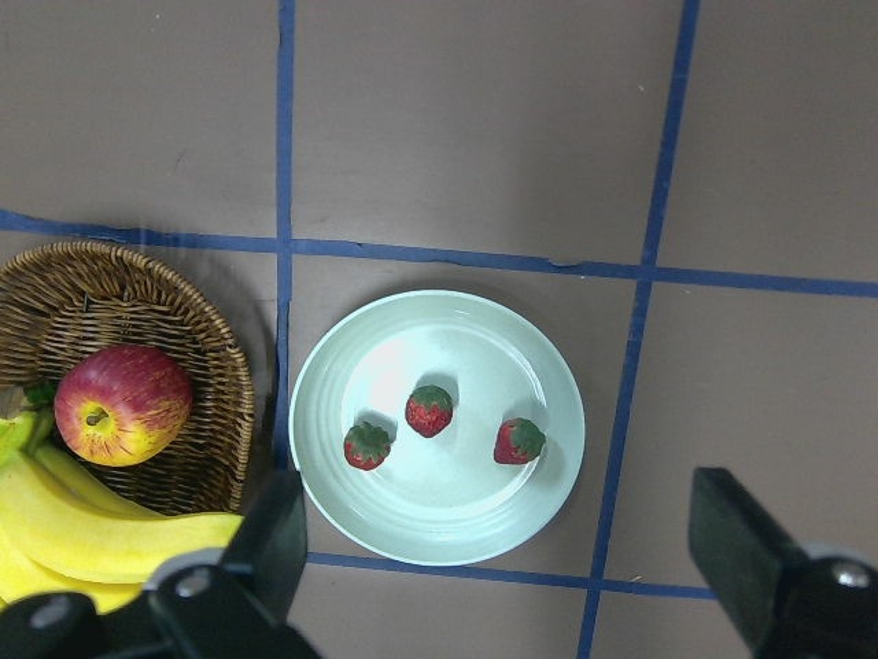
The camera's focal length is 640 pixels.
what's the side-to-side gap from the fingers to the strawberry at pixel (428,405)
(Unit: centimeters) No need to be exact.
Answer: left 3 cm
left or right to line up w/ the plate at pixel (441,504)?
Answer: left
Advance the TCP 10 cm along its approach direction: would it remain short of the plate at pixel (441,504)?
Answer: yep
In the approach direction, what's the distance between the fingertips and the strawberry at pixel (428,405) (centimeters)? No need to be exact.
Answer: approx. 25 cm
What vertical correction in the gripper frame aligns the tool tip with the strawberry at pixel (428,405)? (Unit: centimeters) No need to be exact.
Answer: down 6 cm
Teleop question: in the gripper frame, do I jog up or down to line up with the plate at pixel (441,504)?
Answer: down
